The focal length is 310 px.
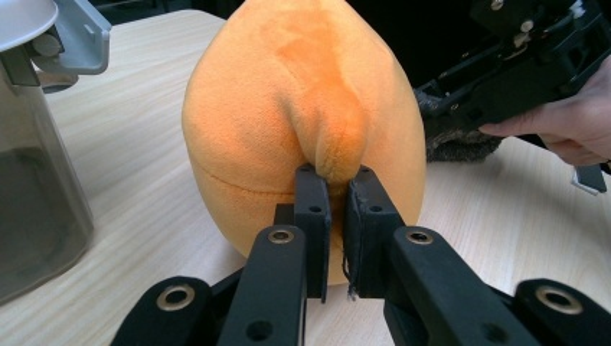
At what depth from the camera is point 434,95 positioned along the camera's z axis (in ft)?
0.843

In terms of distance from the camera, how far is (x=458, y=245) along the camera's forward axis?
213mm

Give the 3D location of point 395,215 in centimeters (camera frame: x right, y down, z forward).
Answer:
(2.2, 1.0, 7.5)

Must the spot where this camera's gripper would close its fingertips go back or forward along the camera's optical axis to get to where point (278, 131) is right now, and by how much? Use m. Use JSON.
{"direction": "back", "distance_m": 0.019}

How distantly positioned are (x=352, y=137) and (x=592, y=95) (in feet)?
0.584

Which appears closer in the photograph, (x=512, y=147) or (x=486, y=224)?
(x=486, y=224)

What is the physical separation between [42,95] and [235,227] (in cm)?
9.2

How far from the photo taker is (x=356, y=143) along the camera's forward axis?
8.8cm

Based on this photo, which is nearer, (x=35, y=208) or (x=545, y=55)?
(x=35, y=208)

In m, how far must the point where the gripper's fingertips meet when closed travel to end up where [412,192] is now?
0.034

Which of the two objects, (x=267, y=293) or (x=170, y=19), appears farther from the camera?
(x=170, y=19)

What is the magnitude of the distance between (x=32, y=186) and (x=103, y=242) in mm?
64

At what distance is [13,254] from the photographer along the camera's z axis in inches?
5.35

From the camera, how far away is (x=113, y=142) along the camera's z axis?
24.1cm

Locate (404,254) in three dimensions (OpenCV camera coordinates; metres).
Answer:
(0.020, 0.017, 0.064)

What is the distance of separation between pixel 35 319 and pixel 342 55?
7.18 inches

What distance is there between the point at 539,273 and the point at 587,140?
0.089 meters

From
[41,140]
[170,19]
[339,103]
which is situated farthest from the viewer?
[170,19]

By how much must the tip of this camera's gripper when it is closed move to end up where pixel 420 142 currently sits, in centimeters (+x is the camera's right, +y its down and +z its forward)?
(3.6, -2.0, 1.2)

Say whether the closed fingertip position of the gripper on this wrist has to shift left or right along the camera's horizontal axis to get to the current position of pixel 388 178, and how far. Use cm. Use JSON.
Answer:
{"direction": "right", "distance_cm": 1.9}

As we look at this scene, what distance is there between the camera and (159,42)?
37.6 centimetres

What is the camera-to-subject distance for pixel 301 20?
9.8cm

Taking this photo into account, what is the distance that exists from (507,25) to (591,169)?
0.209 metres

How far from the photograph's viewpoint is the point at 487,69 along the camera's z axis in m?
0.232

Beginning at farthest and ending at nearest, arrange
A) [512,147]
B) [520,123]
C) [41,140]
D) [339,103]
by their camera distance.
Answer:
1. [512,147]
2. [520,123]
3. [41,140]
4. [339,103]

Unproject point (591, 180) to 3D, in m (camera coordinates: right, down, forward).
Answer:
(0.260, 0.007, 0.282)

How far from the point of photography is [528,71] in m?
0.176
